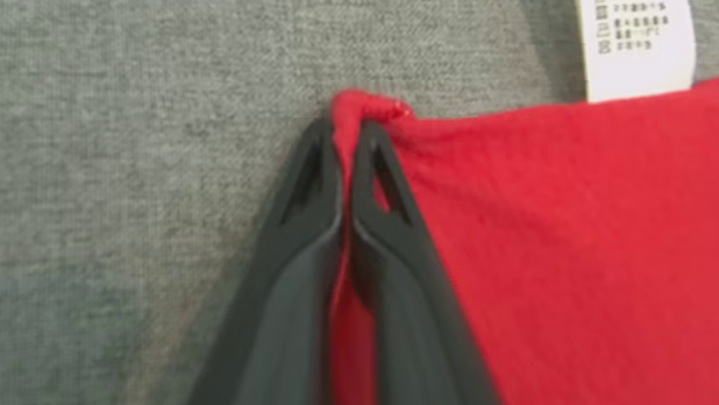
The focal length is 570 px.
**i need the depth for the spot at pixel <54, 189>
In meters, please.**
0.075 meters

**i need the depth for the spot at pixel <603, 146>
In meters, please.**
0.112 meters

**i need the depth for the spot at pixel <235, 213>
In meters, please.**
0.083 meters

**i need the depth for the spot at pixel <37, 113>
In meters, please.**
0.076 meters

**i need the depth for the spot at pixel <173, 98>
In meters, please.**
0.083 meters

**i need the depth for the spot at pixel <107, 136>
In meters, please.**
0.078 meters

